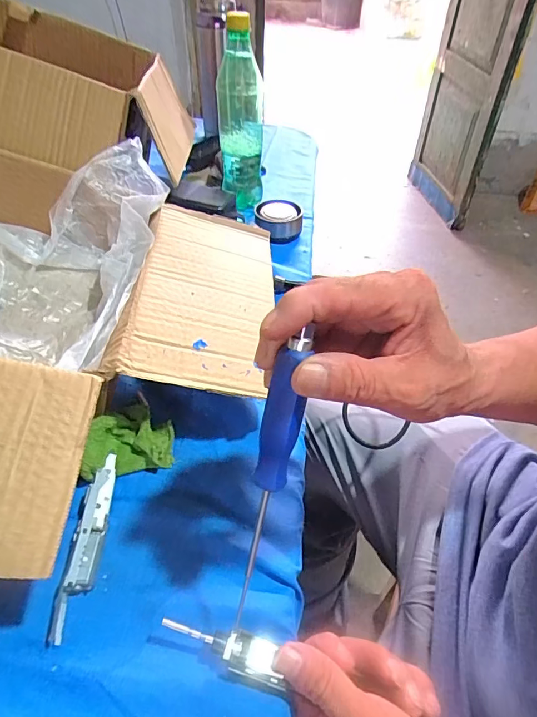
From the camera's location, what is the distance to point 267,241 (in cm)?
50.0

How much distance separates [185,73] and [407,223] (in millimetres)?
1154

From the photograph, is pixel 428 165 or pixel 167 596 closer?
pixel 167 596

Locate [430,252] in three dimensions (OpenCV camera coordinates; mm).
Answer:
(635, -416, 1681)

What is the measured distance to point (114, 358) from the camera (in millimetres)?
335

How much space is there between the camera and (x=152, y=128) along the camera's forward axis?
513 millimetres

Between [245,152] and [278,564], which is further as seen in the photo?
[245,152]

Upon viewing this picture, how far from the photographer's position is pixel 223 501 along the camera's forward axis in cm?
34.3

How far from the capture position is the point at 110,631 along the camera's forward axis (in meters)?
0.284

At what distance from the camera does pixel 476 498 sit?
414mm

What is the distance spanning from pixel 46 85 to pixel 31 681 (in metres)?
0.516

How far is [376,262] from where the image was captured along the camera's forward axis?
5.393ft

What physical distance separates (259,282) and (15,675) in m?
0.346

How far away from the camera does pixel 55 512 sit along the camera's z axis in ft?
0.860

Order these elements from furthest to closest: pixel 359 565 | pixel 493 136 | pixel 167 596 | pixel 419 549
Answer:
pixel 493 136, pixel 359 565, pixel 419 549, pixel 167 596

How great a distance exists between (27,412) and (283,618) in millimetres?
210

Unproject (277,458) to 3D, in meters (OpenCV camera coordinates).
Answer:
(0.005, 0.051, 0.224)

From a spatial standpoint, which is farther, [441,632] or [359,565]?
[359,565]

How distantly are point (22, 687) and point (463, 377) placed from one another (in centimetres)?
30.7

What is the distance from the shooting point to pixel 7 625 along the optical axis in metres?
0.287

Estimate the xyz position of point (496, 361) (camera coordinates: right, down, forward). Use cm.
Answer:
(13.8, 0.2, 25.9)

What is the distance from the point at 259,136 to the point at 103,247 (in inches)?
11.24

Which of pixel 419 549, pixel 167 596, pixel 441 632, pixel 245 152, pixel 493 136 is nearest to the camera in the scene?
pixel 167 596
